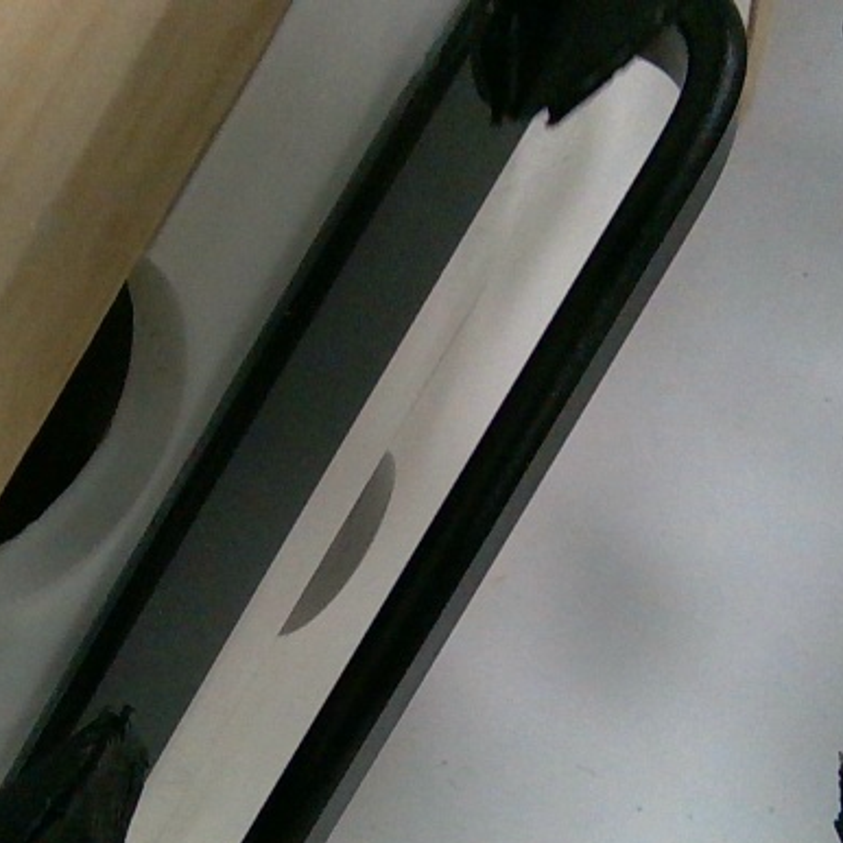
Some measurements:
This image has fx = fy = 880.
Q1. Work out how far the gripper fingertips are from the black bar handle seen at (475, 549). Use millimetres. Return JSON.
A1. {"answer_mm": 20}

